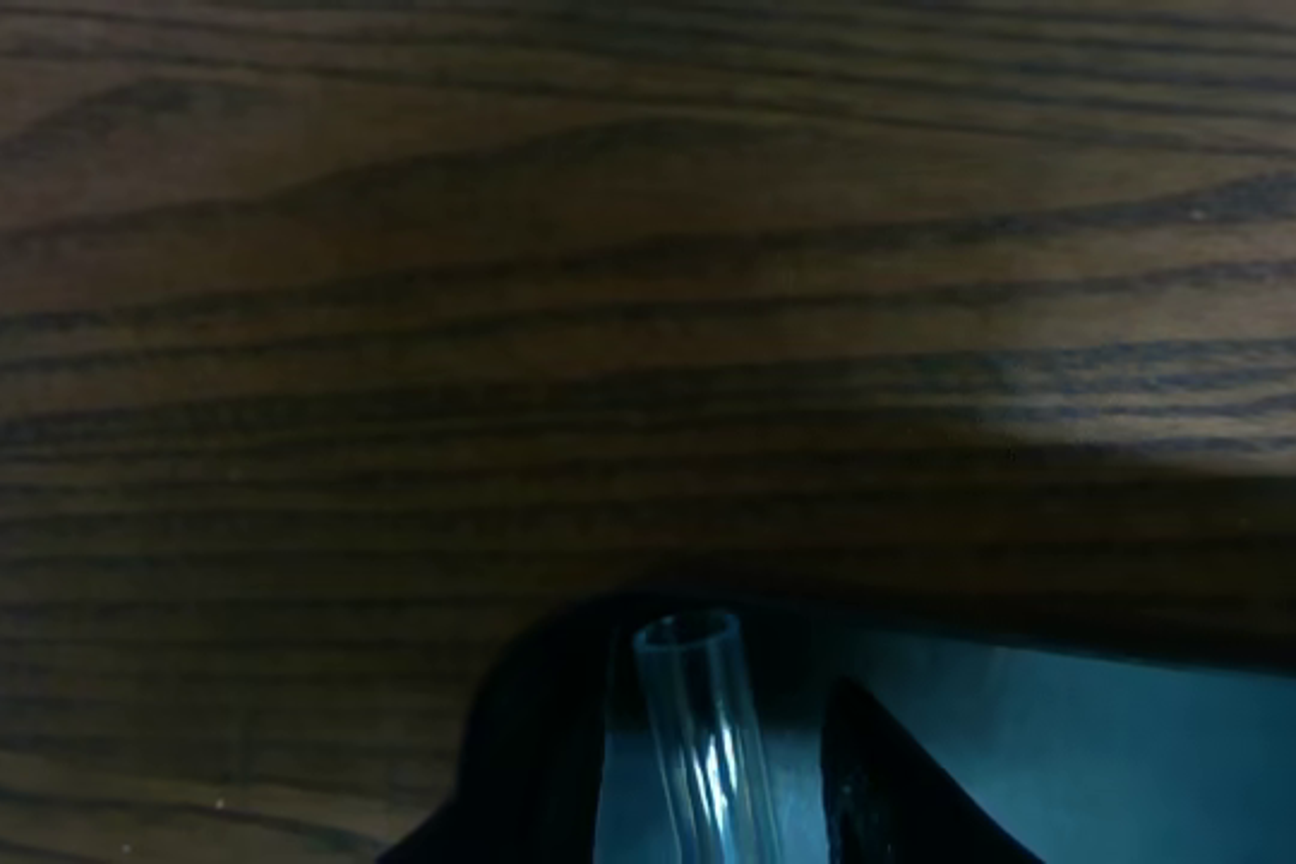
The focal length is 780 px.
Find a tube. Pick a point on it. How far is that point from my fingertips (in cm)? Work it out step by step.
Where the fingertips would meet: pixel (705, 722), depth ≈ 9.6 cm
Tube: pixel (690, 658), depth ≈ 12.5 cm
Ahead = object depth − fingertip depth = 12.5 − 9.6 = 2.9 cm
Right of the fingertips ≈ -0.2 cm
Down from the fingertips ≈ 0.0 cm
Distance = √(ahead² + right² + down²) = √(2.9² + (-0.2)² + 0.0²) = 2.9 cm
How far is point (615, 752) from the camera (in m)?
0.129
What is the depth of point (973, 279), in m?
0.129
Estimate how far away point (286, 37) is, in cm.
13.3
